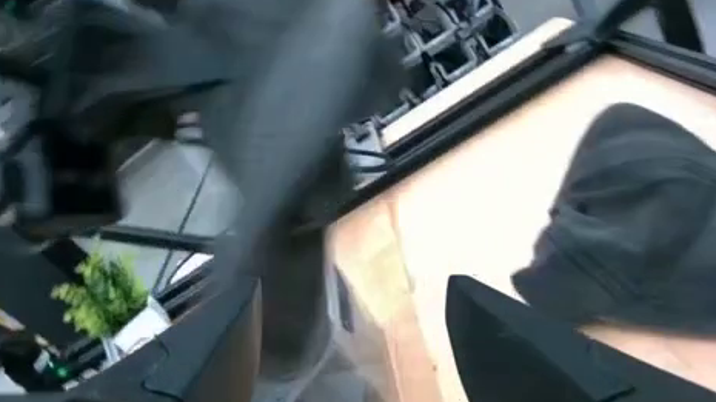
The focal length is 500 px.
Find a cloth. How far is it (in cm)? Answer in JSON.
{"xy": [664, 253], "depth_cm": 28.8}
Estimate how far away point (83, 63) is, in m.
0.22
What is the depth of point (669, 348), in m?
0.28
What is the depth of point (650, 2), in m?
0.53
